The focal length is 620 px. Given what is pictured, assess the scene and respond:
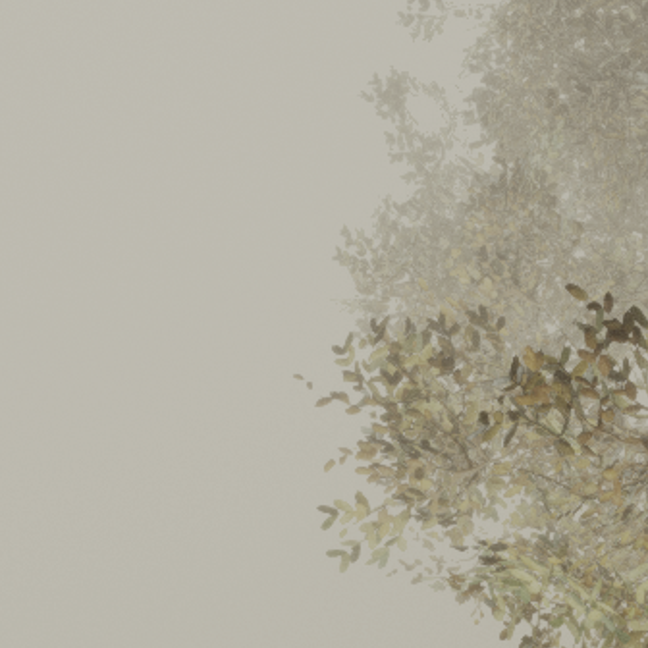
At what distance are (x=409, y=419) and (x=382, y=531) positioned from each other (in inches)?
31.7

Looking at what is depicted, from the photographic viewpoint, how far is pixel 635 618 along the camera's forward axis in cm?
464

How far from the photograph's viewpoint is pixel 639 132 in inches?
235

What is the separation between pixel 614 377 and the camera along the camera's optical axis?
3467 mm

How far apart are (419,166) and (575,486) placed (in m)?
6.73

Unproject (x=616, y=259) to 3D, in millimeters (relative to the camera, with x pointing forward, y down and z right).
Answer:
(6739, -710, 3326)

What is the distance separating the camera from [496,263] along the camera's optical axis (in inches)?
231

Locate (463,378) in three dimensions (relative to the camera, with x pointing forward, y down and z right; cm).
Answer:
(491, 47, 116)

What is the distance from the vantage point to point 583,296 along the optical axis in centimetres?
310

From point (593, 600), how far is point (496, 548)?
2.33 ft

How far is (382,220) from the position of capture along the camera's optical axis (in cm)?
965

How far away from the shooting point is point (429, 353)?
14.4 ft

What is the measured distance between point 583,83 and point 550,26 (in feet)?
4.49

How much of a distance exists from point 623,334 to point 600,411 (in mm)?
478

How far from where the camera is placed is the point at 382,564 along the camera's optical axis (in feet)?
12.4

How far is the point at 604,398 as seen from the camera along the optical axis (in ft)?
10.8

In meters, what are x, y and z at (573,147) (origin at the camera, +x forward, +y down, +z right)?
(8.39, -2.34, 3.43)
